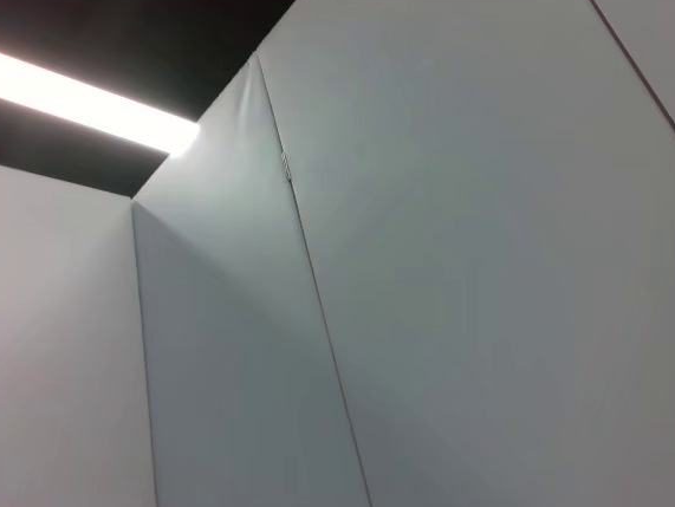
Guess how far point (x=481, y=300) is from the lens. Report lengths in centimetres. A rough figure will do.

Roughly 63 centimetres.

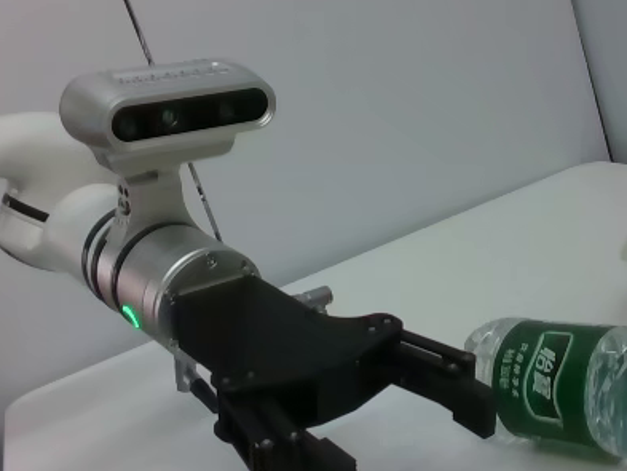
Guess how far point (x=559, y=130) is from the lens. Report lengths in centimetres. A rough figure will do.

Roughly 99 centimetres.

